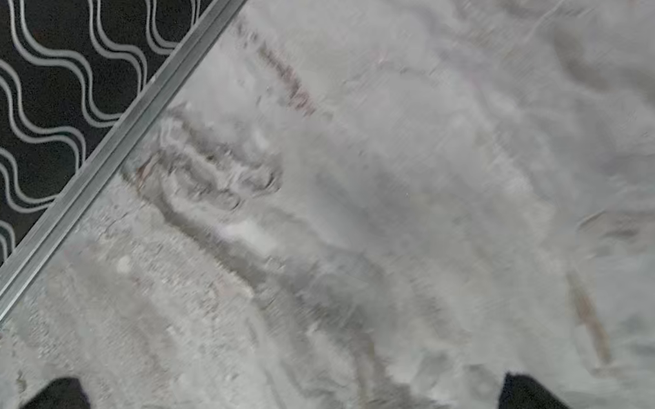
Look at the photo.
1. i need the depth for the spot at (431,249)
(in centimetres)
The camera is 25.8 centimetres from the spot at (431,249).
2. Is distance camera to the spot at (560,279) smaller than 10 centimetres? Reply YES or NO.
NO.
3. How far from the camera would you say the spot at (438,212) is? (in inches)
Approximately 10.4 inches.
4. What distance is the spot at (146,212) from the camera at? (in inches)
The depth is 11.0 inches.
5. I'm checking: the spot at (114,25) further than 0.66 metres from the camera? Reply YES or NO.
NO.
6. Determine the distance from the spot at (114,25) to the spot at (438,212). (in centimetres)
Just about 27.1 centimetres.
